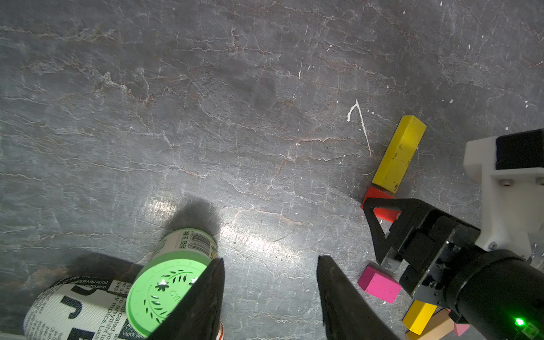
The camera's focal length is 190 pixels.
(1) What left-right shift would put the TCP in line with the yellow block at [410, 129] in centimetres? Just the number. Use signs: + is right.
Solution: 16.9
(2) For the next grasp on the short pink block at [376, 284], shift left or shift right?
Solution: right
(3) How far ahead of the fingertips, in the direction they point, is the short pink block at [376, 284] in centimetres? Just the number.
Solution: 9.6
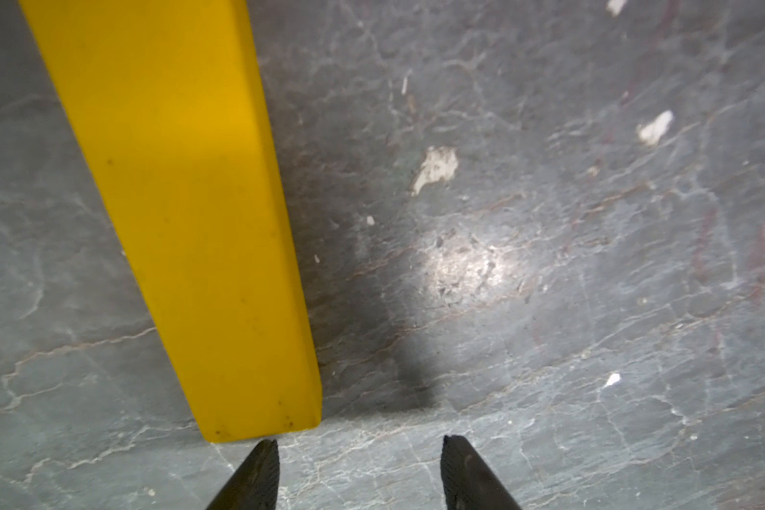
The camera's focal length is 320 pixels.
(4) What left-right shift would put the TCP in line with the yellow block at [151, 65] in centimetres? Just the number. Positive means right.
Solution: -3.3
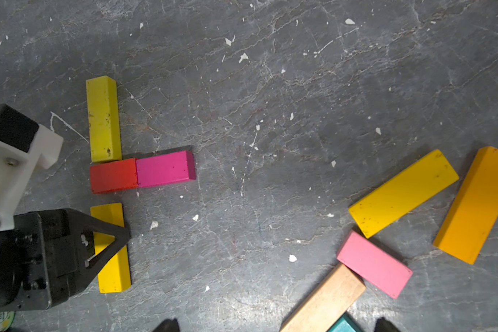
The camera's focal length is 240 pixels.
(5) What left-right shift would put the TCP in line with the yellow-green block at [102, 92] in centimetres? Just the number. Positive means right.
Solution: -20.3
